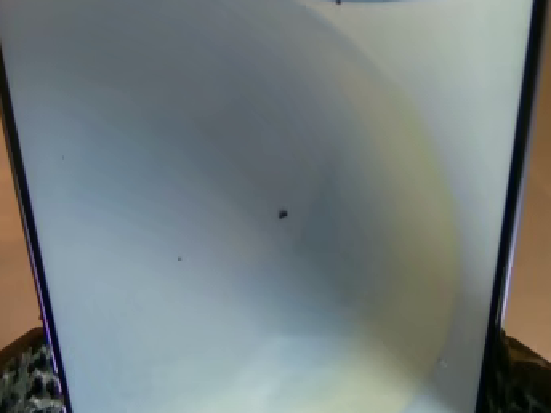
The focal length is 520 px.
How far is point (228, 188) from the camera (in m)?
0.077
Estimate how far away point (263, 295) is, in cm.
8.3
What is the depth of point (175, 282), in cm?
8.1
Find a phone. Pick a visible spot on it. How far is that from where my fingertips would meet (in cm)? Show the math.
Where the fingertips would meet: pixel (276, 356), depth ≈ 9.5 cm
Phone: pixel (265, 37), depth ≈ 7.0 cm
Forward = object depth − fingertip depth = 7.0 − 9.5 = -2.5 cm
Right of the fingertips ≈ -0.1 cm
Down from the fingertips ≈ -5.2 cm
Distance = √(forward² + right² + down²) = √((-2.5)² + (-0.1)² + (-5.2)²) = 5.8 cm
